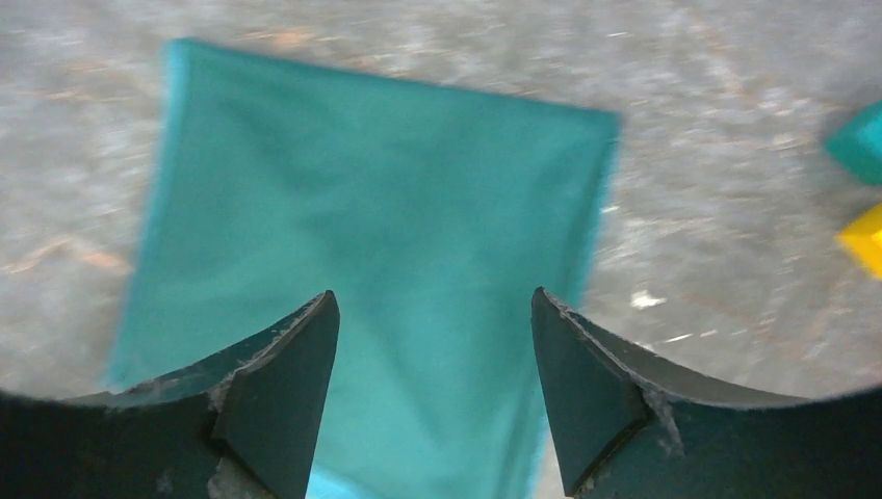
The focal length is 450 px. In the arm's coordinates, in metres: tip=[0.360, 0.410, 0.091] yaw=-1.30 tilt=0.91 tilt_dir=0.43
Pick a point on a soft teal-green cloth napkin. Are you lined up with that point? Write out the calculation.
Soft teal-green cloth napkin: pixel (399, 192)
Going straight down, the gripper lands at: (467, 285)
Error right in the picture ≈ -0.036 m
Error up in the picture ≈ 0.048 m
Picture right, in the arm's axes = (cos(yaw), sin(yaw)) = (cos(-1.30), sin(-1.30)) = (0.267, -0.964)
Picture up, in the arm's axes = (-sin(yaw), cos(yaw)) = (0.964, 0.267)
Move = error right × picture right + error up × picture up = -0.036 × (0.267, -0.964) + 0.048 × (0.964, 0.267) = (0.037, 0.048) m
New position = tip + move = (0.360, 0.410) + (0.037, 0.048) = (0.397, 0.458) m
Length of the move = √(0.037² + 0.048²) = 0.061 m
Lined up (within 0.02 m)? 0.061 ≥ 0.02, so no
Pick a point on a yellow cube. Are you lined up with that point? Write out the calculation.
Yellow cube: pixel (858, 238)
Going straight down, the gripper lands at: (467, 285)
Error right in the picture ≈ 0.164 m
Error up in the picture ≈ 0.023 m
Picture right, in the arm's axes = (cos(yaw), sin(yaw)) = (cos(-1.30), sin(-1.30)) = (0.267, -0.964)
Picture up, in the arm's axes = (-sin(yaw), cos(yaw)) = (0.964, 0.267)
Move = error right × picture right + error up × picture up = 0.164 × (0.267, -0.964) + 0.023 × (0.964, 0.267) = (0.066, -0.152) m
New position = tip + move = (0.360, 0.410) + (0.066, -0.152) = (0.426, 0.258) m
Length of the move = √(0.066² + (-0.152)²) = 0.166 m
Lined up (within 0.02 m)? 0.166 ≥ 0.02, so no
